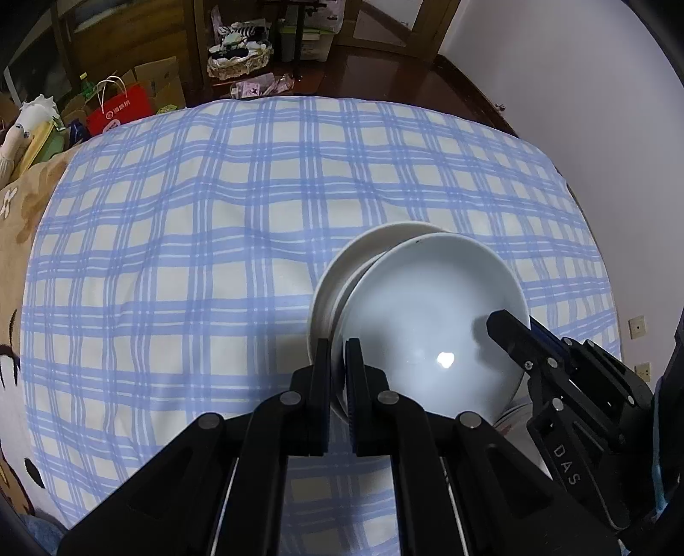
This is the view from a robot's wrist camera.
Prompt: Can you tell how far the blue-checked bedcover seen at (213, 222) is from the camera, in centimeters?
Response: 20

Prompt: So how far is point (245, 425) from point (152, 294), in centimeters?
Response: 16

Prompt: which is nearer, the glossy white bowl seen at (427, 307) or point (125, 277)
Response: glossy white bowl seen at (427, 307)

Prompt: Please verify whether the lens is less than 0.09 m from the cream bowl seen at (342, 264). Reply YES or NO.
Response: NO

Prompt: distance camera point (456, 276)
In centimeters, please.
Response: 14

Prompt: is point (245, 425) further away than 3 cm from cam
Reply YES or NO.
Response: YES

